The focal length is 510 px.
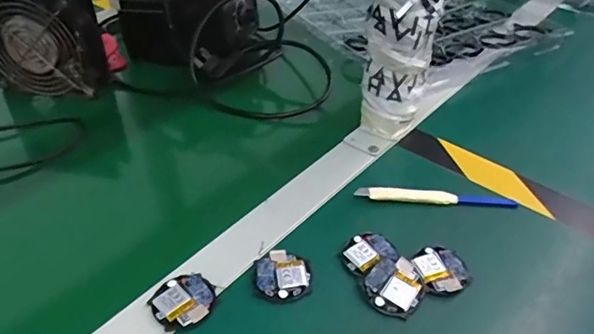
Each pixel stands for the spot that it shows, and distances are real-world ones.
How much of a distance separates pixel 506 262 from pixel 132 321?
0.28 metres

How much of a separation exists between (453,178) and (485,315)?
0.15 metres

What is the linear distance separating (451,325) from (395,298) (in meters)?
0.04

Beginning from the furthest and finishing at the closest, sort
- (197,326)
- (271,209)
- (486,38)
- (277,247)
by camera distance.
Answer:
(486,38) → (271,209) → (277,247) → (197,326)

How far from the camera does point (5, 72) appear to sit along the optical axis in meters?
0.58

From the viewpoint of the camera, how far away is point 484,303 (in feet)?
1.20

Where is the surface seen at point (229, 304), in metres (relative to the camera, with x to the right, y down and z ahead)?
(-0.048, 0.097, 0.356)

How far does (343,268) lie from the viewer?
0.38 m

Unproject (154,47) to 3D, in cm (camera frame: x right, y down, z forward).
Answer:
(-17.8, -14.9, 63.2)

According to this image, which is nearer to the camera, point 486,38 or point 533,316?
point 533,316

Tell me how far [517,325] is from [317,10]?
1.842ft

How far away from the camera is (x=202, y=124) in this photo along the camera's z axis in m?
0.74

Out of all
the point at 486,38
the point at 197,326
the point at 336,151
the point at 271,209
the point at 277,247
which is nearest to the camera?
the point at 197,326

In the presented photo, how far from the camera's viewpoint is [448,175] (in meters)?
0.48

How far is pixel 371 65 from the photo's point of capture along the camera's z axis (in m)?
0.48

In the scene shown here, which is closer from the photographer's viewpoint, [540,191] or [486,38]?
[540,191]

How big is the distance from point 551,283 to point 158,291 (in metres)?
0.29

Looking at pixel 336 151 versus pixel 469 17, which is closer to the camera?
pixel 336 151

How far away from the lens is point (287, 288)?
0.36m

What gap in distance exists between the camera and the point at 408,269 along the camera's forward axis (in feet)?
1.23

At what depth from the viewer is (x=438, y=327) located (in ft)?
1.15

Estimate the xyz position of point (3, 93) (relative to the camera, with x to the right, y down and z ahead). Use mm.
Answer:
(-348, -87, 601)

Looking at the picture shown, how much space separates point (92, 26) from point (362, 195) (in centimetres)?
35.2
